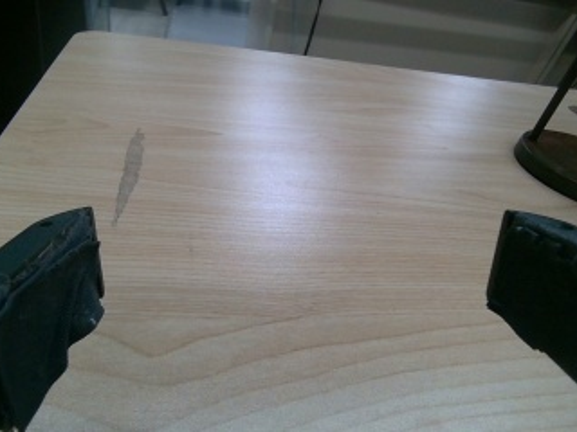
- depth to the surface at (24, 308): 5.8 centimeters
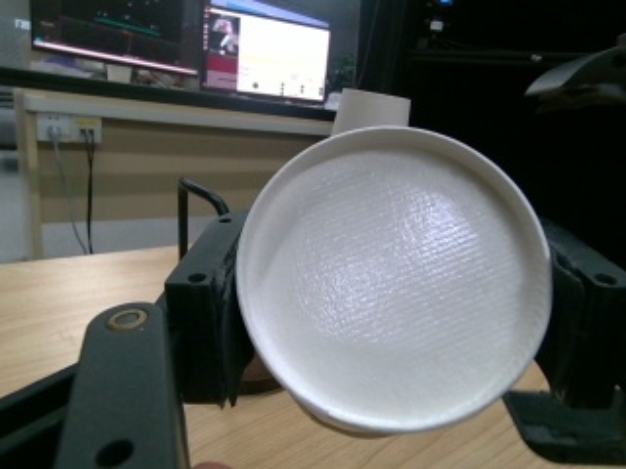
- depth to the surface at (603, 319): 7.1 centimeters
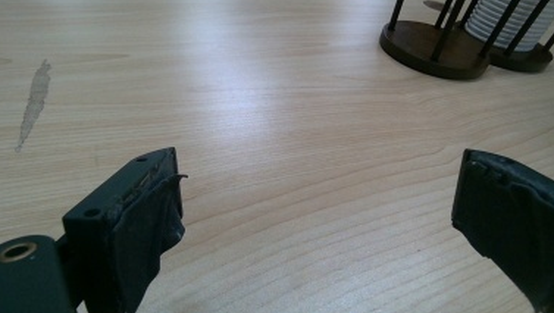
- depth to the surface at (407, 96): 25.6 centimeters
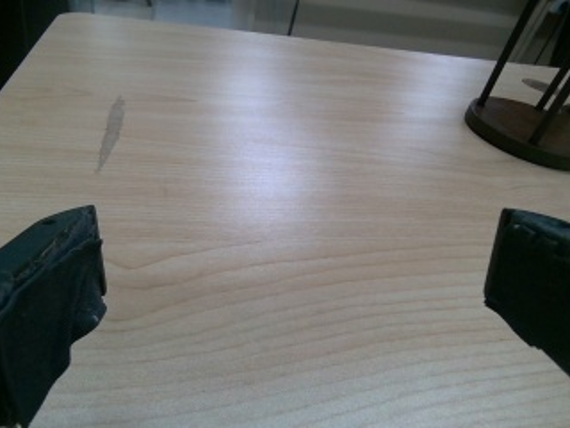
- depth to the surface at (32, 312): 6.0 centimeters
